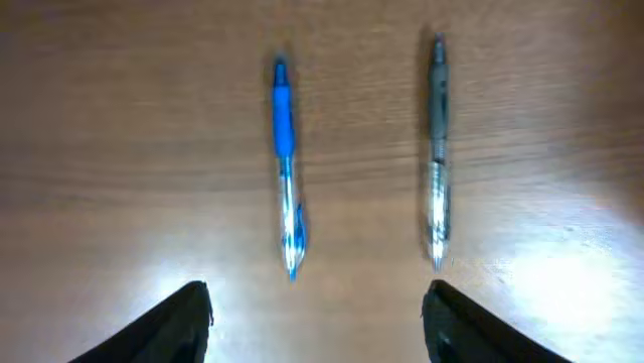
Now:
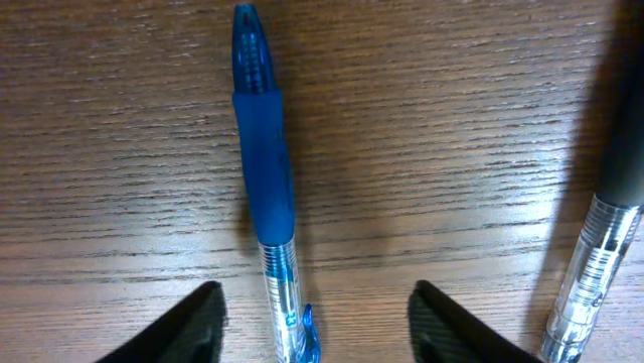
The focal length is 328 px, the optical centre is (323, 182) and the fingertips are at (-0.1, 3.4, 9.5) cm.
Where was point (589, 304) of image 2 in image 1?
[439, 197]
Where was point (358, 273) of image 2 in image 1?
[327, 186]
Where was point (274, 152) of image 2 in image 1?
[286, 112]
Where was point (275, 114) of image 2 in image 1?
[287, 95]
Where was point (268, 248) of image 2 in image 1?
[280, 159]
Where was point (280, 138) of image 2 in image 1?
[289, 105]
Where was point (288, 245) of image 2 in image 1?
[290, 158]
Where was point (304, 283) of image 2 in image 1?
[298, 190]
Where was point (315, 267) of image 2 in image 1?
[305, 181]
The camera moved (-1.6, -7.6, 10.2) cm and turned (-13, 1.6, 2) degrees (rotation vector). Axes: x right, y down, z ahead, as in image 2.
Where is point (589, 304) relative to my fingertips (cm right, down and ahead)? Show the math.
Match in image 1: (439, 197)
Lens distortion: small
Without the rotation = (439, 197) rotated by (13, -1.6, -2) degrees = (430, 118)
Disparity in y = 118 - 304 = -186 px
Pixels from centre = 118 - 182 = -64 px
Depth = (focal length · move down - pixels from centre · move ahead) / disparity = (328 · (-7.6) - (-64) · 10.2) / (-186) = (-2492.8 - (-652.8)) / (-186) = -1840 / (-186) = 9.9 cm
Right of the camera = (x - centre x) · depth / focal length = (589 - 323) · 9.9 / 328 = 8.0 cm
Down from the camera = (y - centre y) · depth / focal length = (304 - 182) · 9.9 / 328 = 3.7 cm
Offset = (right, down, depth) - fingertips = (8.0, 3.7, 9.9) - (-0.1, 3.4, 9.5) = (8.1, 0.3, 0.4) cm
Between the fingers? no
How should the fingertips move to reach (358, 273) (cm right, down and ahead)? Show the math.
Match in image 1: (327, 186)
Lens distortion: small
Without the rotation = (327, 186) rotated by (13, -1.6, -2) degrees = (317, 111)
Disparity in y = 111 - 273 = -162 px
Pixels from centre = 111 - 182 = -71 px
Depth = (focal length · move down - pixels from centre · move ahead) / disparity = (328 · (-7.6) - (-71) · 10.2) / (-162) = (-2492.8 - (-724.2)) / (-162) = -1768.6 / (-162) = 10.9 cm
Right of the camera = (x - centre x) · depth / focal length = (358 - 323) · 10.9 / 328 = 1.2 cm
Down from the camera = (y - centre y) · depth / focal length = (273 - 182) · 10.9 / 328 = 3.0 cm
Offset = (right, down, depth) - fingertips = (1.2, 3.0, 10.9) - (-0.1, 3.4, 9.5) = (1.3, -0.4, 1.4) cm
Between the fingers? maybe
